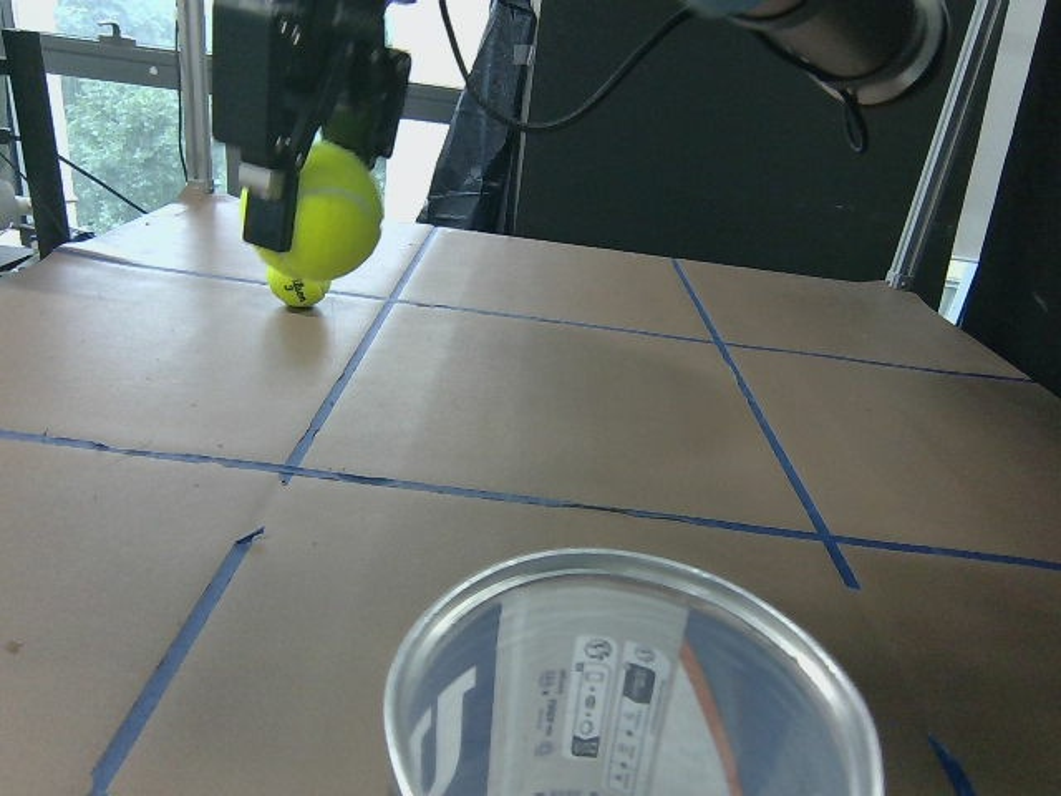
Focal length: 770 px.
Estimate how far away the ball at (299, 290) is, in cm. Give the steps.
Physical span ≈ 5.8 cm
Edges: (269, 284), (322, 296)
Span in the image = √((322 − 269)² + (296 − 284)²) = 54 px
Distance from the camera = focal length × physical span / span in the image = 770 × 5.8 / 54 = 82.7 cm
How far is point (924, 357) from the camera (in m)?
0.995
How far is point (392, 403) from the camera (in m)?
0.679
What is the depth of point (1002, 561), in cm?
57.8
